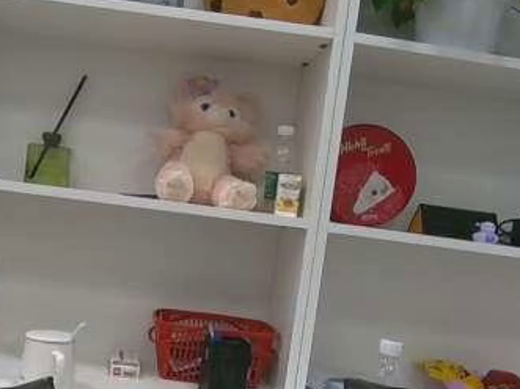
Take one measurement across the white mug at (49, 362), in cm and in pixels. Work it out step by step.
Actual size ≈ 8.4 cm
Endpoints: (22, 362), (72, 363)
Size in the image = √((72 − 22)² + (363 − 362)²) = 50 px
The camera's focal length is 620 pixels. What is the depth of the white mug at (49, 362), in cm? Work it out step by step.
Depth = focal length × actual size ÷ size in the image = 620 × 8.4 ÷ 50 = 104.2 cm
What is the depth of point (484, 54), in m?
1.11
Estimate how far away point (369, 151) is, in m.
1.26
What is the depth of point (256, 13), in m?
1.19
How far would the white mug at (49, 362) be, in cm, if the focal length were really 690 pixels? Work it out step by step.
Depth = focal length × actual size ÷ size in the image = 690 × 8.4 ÷ 50 = 115.9 cm
